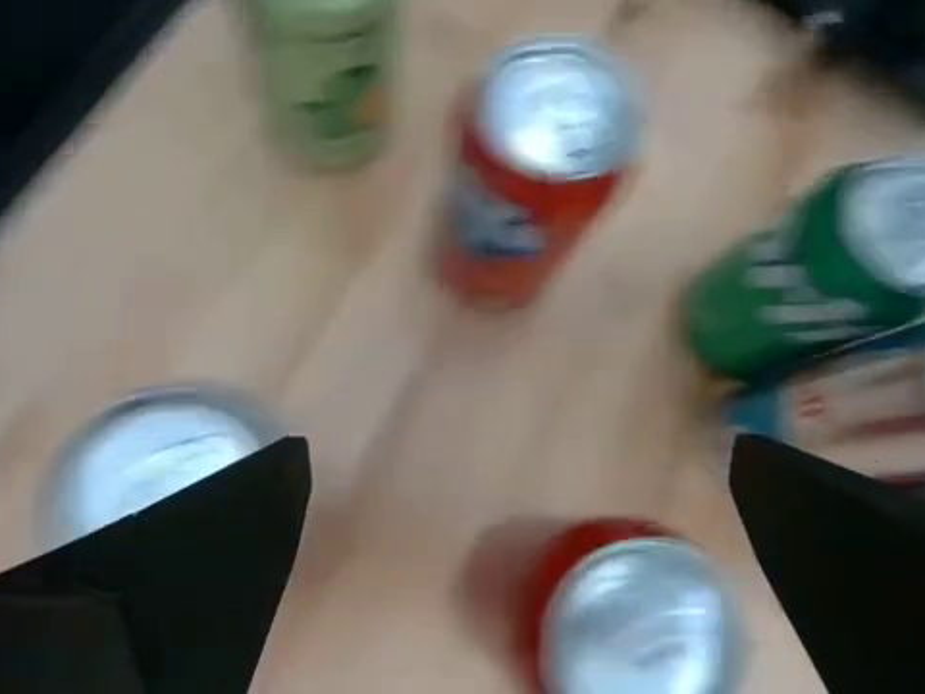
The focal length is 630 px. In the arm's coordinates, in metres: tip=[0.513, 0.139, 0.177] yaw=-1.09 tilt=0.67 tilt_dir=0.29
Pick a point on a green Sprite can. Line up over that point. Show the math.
Green Sprite can: pixel (887, 238)
Spot straight below the gripper: (434, 510)
Offset right in the picture ≈ 0.138 m
Offset up in the picture ≈ 0.083 m
Picture right, in the arm's axes = (cos(yaw), sin(yaw)) = (cos(-1.09), sin(-1.09)) = (0.462, -0.887)
Picture up, in the arm's axes = (-sin(yaw), cos(yaw)) = (0.887, 0.462)
Move = offset right × picture right + offset up × picture up = 0.138 × (0.462, -0.887) + 0.083 × (0.887, 0.462) = (0.137, -0.084) m
New position = tip + move = (0.513, 0.139) + (0.137, -0.084) = (0.650, 0.055) m
Distance to move = √(0.137² + (-0.084)²) = 0.161 m
Lined up before moving (within 0.02 m)? 0.161 ≥ 0.02, so no
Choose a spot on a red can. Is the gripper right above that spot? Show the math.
Red can: pixel (548, 116)
Spot straight below the gripper: (434, 510)
Offset right in the picture ≈ 0.023 m
Offset up in the picture ≈ 0.115 m
Picture right, in the arm's axes = (cos(yaw), sin(yaw)) = (cos(-1.09), sin(-1.09)) = (0.462, -0.887)
Picture up, in the arm's axes = (-sin(yaw), cos(yaw)) = (0.887, 0.462)
Move = offset right × picture right + offset up × picture up = 0.023 × (0.462, -0.887) + 0.115 × (0.887, 0.462) = (0.113, 0.033) m
New position = tip + move = (0.513, 0.139) + (0.113, 0.033) = (0.626, 0.172) m
Distance to move = √(0.113² + 0.033²) = 0.118 m
Lined up (within 0.02 m)? 0.118 ≥ 0.02, so no
